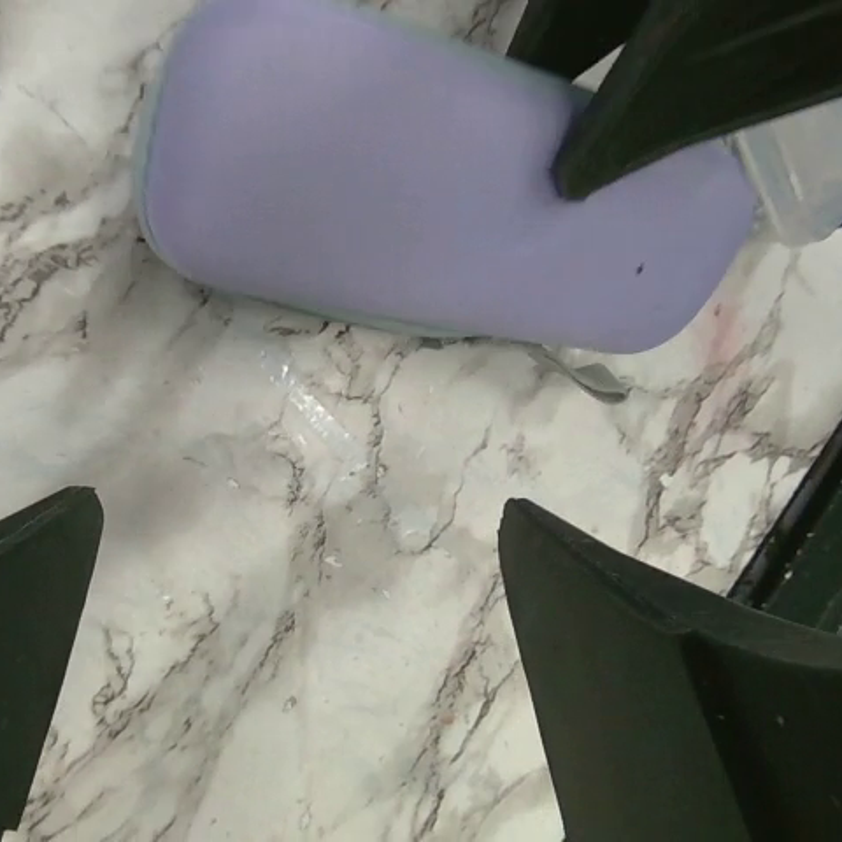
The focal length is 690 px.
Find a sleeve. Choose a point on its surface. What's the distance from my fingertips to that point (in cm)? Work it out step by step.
Where the fingertips would meet: pixel (292, 516), depth ≈ 14.9 cm
Sleeve: pixel (423, 193), depth ≈ 16.9 cm
Ahead = object depth - fingertip depth = 16.9 - 14.9 = 2.0 cm
Right of the fingertips ≈ 3.1 cm
Down from the fingertips ≈ -7.7 cm
Total distance = sqrt(ahead^2 + right^2 + down^2) = sqrt(2.0^2 + 3.1^2 + (-7.7)^2) = 8.5 cm
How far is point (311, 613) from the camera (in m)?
0.239
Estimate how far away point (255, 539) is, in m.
0.229
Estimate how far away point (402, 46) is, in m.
0.155
